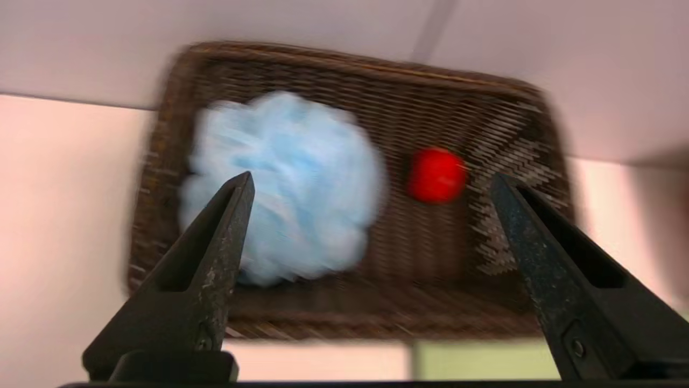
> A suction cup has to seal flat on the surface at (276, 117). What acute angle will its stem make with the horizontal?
67°
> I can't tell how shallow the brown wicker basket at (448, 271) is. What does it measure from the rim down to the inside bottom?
4 inches
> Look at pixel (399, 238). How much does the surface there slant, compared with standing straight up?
89°
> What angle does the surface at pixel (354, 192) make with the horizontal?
43°
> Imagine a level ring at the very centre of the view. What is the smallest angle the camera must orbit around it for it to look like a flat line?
67°
